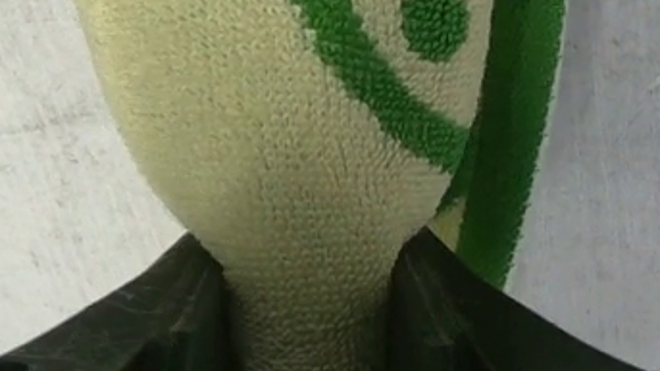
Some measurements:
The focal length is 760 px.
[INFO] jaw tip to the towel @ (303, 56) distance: 2.2 inches
